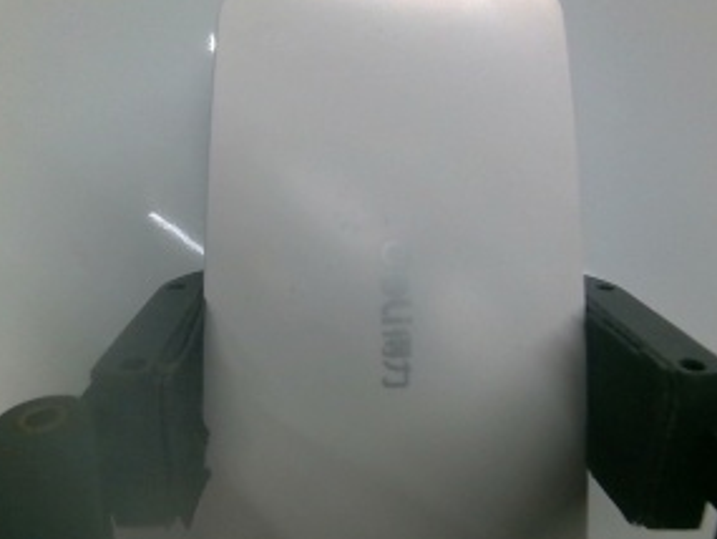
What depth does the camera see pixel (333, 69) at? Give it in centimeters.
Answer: about 8.7 cm
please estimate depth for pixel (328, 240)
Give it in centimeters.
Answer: about 8.3 cm
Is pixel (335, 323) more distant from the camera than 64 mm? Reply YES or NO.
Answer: YES
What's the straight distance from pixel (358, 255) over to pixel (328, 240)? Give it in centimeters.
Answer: about 0.5 cm
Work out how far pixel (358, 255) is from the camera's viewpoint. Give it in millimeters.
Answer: about 83 mm
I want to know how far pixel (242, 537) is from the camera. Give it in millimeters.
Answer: about 82 mm
